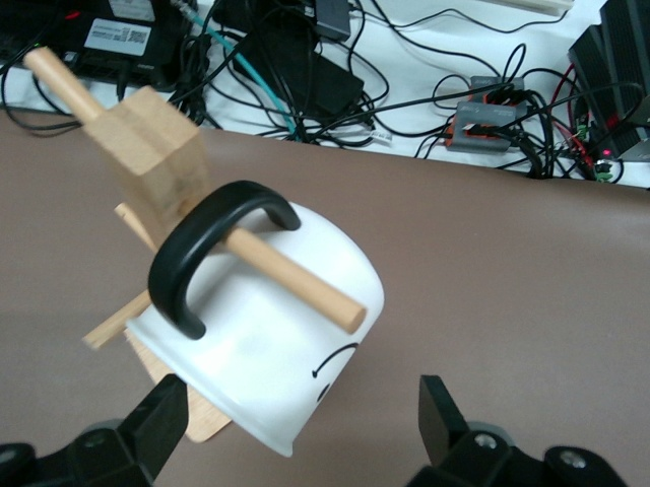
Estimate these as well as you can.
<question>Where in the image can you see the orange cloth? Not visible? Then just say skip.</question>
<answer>skip</answer>
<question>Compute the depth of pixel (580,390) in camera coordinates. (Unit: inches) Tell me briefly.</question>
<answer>That's 18.6 in.</answer>
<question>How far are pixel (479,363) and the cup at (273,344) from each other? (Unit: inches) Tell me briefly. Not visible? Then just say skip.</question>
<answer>Just about 14.9 in.</answer>
